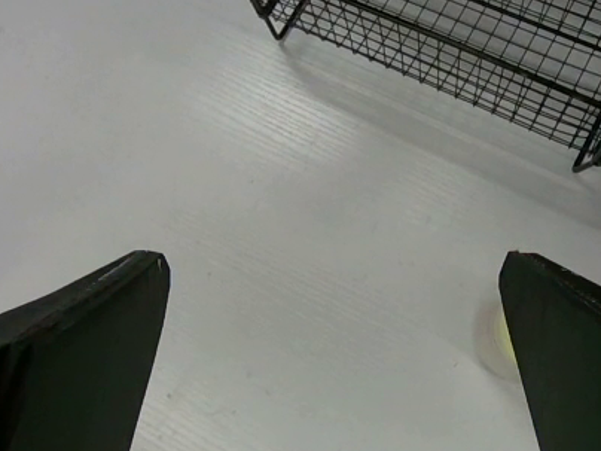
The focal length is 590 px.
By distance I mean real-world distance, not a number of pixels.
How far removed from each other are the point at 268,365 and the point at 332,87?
0.685 feet

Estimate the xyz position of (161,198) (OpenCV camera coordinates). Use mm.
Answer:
(-106, -21, 456)

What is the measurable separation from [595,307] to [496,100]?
0.34 metres

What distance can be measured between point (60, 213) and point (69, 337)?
402mm

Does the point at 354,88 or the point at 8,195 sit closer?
the point at 354,88

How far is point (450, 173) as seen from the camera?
409mm

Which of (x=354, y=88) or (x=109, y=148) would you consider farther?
(x=109, y=148)

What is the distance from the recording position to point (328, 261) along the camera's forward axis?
0.42m

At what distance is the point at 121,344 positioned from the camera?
0.12 m

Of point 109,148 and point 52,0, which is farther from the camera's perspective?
point 52,0

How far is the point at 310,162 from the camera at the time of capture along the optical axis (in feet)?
1.43

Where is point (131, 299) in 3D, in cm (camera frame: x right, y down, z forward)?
(-3.7, 1.6, 13.1)

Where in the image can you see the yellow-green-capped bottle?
(499, 341)

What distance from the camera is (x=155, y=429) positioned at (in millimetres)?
423

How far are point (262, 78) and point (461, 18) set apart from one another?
16.0 cm

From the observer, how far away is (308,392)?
0.40 m

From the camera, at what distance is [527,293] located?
0.13 meters

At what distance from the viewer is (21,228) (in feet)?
1.57
